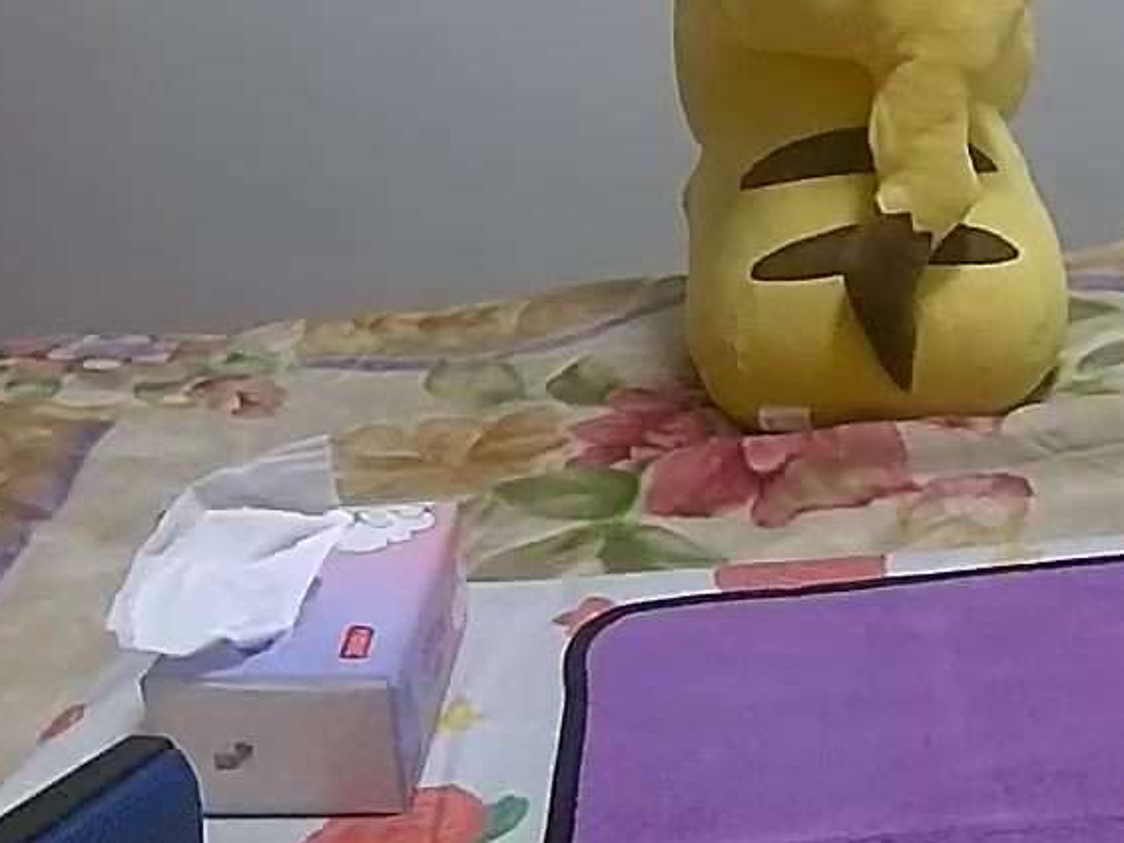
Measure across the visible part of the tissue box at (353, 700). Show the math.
Real span ≈ 7.4 cm
Opposite edges: (297, 616), (414, 790)
Span in the image = √((414 − 297)² + (790 − 616)²) = 210 px
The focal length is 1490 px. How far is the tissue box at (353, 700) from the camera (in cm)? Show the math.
Depth = focal length × real span ÷ span in the image = 1490 × 7.4 ÷ 210 = 52.5 cm
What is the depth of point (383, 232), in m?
1.916
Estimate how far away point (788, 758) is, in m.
0.513
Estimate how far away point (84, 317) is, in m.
1.940
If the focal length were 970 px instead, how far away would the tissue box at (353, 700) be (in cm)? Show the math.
Depth = focal length × real span ÷ span in the image = 970 × 7.4 ÷ 210 = 34.2 cm
